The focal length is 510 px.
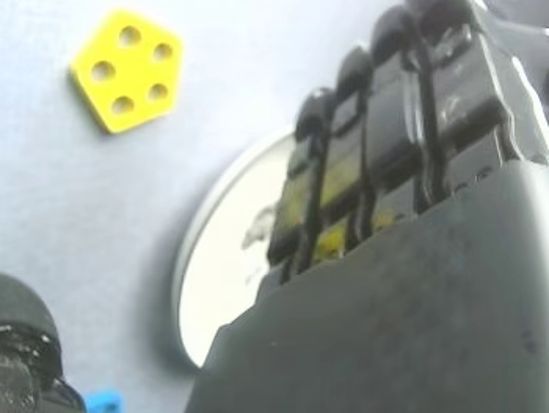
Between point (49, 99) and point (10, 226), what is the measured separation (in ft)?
0.188

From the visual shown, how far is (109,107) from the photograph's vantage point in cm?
23.3

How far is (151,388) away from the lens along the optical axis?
0.345 m

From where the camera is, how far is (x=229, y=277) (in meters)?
0.352

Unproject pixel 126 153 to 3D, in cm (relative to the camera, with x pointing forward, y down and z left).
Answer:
(25.8, -2.7, 7.3)

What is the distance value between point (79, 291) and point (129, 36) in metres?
0.129

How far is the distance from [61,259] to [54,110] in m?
0.073

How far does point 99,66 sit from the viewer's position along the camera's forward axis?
227mm

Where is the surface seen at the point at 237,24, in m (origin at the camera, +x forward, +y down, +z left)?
(0.279, -0.100, 0.020)

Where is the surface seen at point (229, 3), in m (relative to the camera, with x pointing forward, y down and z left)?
(0.271, -0.108, 0.024)

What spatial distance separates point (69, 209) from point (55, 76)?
6.3 centimetres

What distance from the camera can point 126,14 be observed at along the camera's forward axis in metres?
0.224

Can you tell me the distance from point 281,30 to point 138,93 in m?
0.109

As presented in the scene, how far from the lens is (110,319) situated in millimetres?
294

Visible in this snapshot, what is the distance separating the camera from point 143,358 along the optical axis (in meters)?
0.327

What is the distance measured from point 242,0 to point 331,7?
0.270ft

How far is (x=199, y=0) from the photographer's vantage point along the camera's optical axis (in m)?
0.256

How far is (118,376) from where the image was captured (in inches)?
12.46
